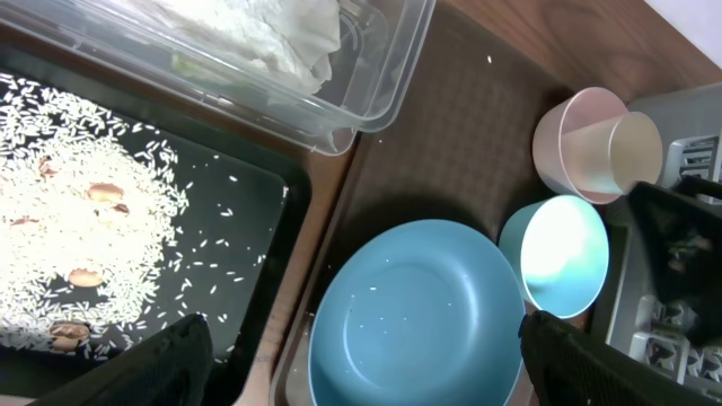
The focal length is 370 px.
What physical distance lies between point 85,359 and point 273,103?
0.219 meters

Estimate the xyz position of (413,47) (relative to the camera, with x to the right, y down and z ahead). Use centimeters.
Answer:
(3.9, -12.3, 28.7)

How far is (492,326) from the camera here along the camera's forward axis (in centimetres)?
34.4

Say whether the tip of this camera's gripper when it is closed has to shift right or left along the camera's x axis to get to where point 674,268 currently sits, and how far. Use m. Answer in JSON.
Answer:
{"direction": "right", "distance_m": 0.191}

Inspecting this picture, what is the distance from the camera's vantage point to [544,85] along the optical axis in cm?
40.7

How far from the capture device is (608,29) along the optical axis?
454mm

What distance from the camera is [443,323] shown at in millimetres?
347

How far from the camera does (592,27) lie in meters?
0.444

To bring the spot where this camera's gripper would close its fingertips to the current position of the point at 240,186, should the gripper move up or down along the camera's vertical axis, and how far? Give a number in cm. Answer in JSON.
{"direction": "up", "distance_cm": 4.7}

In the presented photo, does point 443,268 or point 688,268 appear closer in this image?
point 688,268

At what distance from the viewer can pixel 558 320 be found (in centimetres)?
8.4

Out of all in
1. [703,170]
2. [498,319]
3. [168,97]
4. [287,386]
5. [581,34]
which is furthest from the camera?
[581,34]

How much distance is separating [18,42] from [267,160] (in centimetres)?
17.3

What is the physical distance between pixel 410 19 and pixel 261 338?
0.274m

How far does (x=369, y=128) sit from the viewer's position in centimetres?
28.5

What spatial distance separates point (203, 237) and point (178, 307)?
0.053m

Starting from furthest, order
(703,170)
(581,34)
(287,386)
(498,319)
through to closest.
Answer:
(581,34)
(703,170)
(498,319)
(287,386)

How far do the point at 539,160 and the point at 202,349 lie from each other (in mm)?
386

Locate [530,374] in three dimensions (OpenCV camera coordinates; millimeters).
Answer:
(43, 44, 93)

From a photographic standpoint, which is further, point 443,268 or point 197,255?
point 443,268

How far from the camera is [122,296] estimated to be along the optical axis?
0.254 meters

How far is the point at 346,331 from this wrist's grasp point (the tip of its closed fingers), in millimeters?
229

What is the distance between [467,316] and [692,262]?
0.182m

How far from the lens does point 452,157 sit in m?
0.363

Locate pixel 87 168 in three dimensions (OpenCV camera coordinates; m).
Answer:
(-0.188, -0.024, 0.247)

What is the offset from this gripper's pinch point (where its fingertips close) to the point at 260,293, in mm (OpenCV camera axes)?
(-81, 37, 192)

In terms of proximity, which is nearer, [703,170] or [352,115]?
[352,115]
